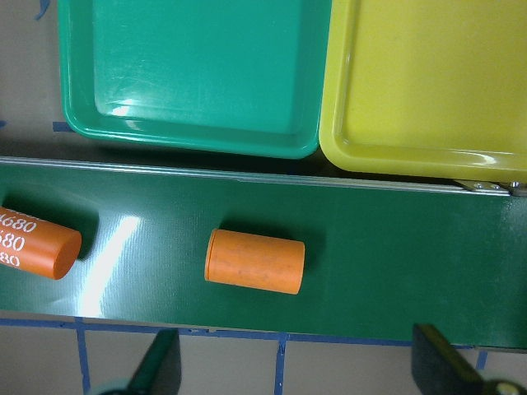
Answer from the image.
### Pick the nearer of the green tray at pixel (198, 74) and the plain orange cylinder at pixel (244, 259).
plain orange cylinder

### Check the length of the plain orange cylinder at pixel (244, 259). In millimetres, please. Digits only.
80

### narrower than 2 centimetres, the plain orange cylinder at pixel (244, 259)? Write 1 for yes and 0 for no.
0

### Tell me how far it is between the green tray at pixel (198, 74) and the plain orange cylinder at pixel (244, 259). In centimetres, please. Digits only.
18.7

